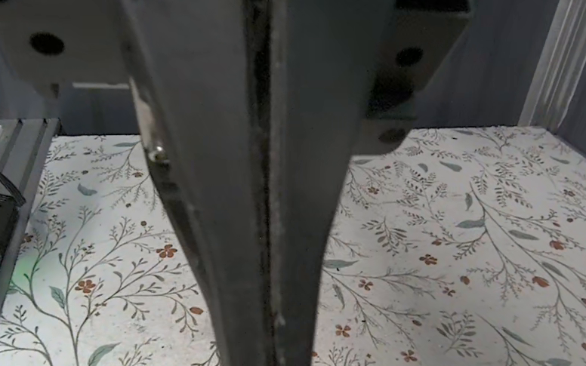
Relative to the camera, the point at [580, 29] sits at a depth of 30.9 inches.
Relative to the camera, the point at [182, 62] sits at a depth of 3.2 inches.
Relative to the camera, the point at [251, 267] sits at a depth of 3.2 inches.
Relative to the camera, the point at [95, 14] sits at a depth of 3.8 inches.
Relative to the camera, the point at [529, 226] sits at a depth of 21.9 inches.
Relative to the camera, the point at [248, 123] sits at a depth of 3.3 inches.
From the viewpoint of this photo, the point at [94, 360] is 13.9 inches away.
